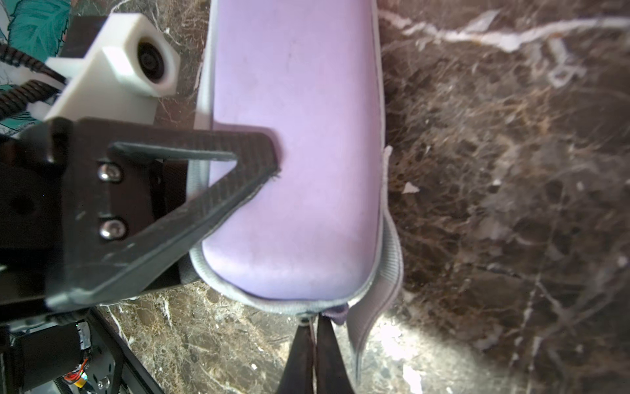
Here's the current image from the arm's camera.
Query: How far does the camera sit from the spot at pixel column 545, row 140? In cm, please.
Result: 10.0 centimetres
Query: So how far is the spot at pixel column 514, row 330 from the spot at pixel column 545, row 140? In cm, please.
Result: 8.3 centimetres
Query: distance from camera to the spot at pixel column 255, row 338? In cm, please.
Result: 17.9 centimetres
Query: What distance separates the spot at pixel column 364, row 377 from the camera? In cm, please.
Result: 13.6 centimetres
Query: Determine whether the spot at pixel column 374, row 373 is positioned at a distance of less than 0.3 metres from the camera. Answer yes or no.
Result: yes
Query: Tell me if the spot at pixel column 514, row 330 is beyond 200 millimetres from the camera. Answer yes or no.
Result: no
